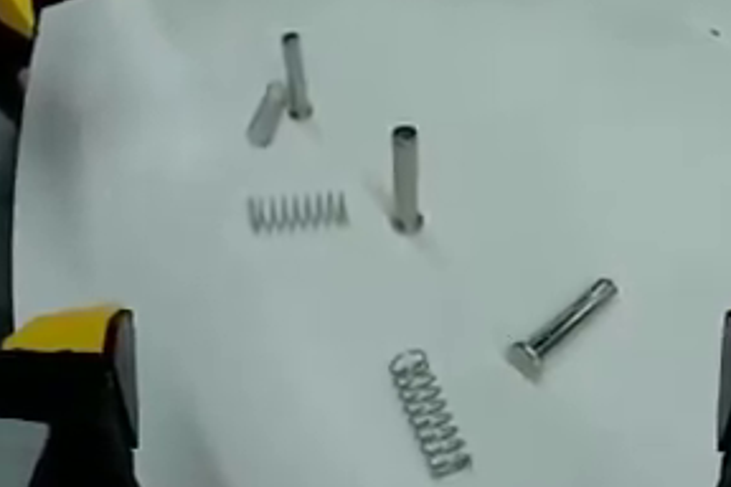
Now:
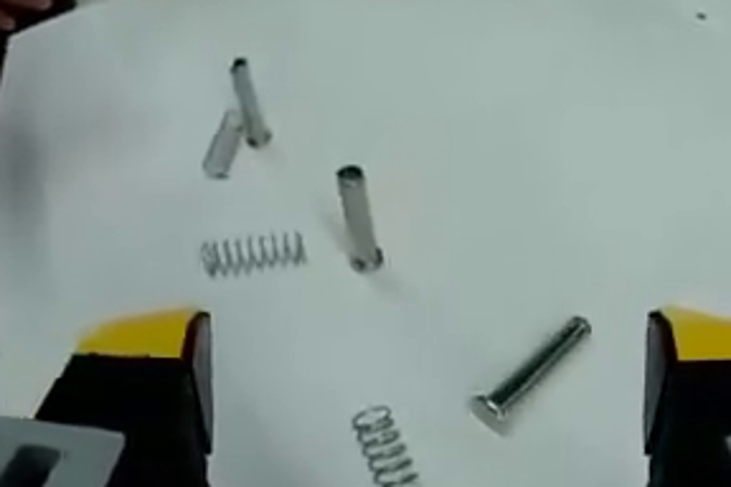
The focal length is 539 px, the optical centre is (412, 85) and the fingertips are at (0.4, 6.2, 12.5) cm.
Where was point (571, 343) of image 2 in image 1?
[600, 301]
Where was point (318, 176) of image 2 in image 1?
[361, 146]
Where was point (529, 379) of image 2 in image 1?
[562, 328]
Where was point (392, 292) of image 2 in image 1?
[429, 253]
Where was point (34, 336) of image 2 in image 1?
[69, 283]
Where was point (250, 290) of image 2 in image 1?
[292, 246]
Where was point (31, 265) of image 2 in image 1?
[68, 218]
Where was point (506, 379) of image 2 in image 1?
[540, 328]
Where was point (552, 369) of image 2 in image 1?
[583, 321]
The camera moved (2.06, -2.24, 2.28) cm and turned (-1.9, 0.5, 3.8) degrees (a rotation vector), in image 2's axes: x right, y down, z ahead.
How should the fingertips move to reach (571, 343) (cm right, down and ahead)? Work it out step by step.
Match in image 1: (600, 301)
Lens distortion: too large to triangulate
Depth by eye ≈ 19.6 cm
Right of the camera ≈ 6.5 cm
Down from the camera ≈ 10.6 cm
Offset = (right, down, depth) − fingertips = (6.5, 10.6, 19.6) − (0.4, 6.2, 12.5) = (6.1, 4.4, 7.1) cm
Between the fingers? no
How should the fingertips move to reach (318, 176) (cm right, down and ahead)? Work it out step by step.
Match in image 1: (361, 146)
Lens distortion: small
Corrected for the turn = (361, 146) rotated by (1.9, -0.5, -3.8) degrees = (360, 131)
Parallax in y = 131 − 176 = -45 px
Pixels from centre = 131 − 85 = 46 px
Depth = (focal length × move down − pixels from centre × move ahead) ÷ parallax = (539 × (-2.24) − 46 × 2.28) ÷ (-45) = (-1207.36 − 104.88) ÷ (-45) = -1312.24 ÷ (-45) = 29.2 cm
Right of the camera = (x − centre x) × depth ÷ focal length = (318 − 412) × 29.2 ÷ 539 = -5.1 cm
Down from the camera = (y − centre y) × depth ÷ focal length = (176 − 85) × 29.2 ÷ 539 = 4.9 cm
Offset = (right, down, depth) − fingertips = (-5.1, 4.9, 29.2) − (0.4, 6.2, 12.5) = (-5.5, -1.3, 16.7) cm
Between the fingers? no
